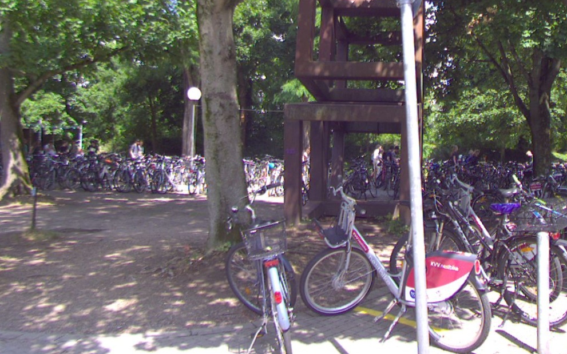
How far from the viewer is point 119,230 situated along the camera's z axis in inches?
408

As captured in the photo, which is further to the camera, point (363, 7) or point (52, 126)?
point (52, 126)

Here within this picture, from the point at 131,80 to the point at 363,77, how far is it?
26.5 m

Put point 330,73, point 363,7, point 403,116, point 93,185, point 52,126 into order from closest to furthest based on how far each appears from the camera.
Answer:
1. point 403,116
2. point 330,73
3. point 363,7
4. point 93,185
5. point 52,126

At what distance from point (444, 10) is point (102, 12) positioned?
9663mm

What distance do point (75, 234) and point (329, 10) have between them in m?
6.38

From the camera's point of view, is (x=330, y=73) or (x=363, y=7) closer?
(x=330, y=73)

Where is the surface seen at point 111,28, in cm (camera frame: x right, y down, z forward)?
(-360, -302, 1221)

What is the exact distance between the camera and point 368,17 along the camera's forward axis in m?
13.4

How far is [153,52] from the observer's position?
14355 millimetres

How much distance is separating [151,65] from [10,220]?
16.8 ft

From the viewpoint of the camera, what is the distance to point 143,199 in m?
16.5

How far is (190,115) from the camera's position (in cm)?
3117

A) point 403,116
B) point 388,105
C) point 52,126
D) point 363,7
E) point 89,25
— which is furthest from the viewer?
point 52,126

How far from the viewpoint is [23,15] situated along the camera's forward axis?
12111mm

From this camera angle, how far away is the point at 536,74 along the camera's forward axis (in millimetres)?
11959

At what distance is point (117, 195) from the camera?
17.7 metres

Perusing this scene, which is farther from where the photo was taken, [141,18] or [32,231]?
[141,18]

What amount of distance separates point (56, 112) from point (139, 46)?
31342 mm

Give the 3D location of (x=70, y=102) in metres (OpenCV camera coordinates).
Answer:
(-15.26, -5.22, 42.54)

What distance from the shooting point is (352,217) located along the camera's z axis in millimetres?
11378

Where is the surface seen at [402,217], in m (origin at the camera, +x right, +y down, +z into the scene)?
(1.91, 0.63, 9.02)

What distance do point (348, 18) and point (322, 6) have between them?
321 centimetres
